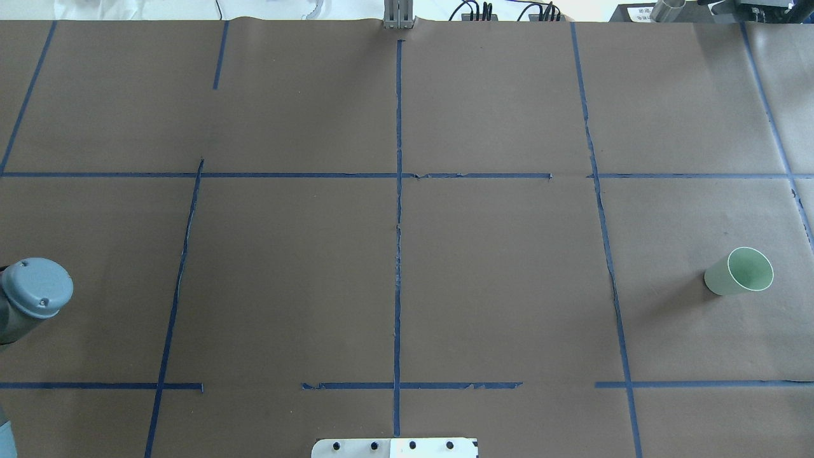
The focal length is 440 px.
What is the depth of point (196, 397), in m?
0.74
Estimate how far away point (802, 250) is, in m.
0.85
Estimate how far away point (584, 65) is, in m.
0.99
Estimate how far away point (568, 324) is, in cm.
79.3
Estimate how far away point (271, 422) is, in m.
0.73
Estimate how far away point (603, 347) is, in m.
0.78
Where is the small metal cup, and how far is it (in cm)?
(664, 11), 107.6 cm
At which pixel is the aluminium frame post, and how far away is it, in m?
(397, 14), 0.990 m
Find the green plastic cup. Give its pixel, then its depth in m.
(744, 269), 0.796 m
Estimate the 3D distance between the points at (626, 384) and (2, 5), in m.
1.74
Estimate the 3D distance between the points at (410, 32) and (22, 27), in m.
0.90
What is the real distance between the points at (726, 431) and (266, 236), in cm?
86.8
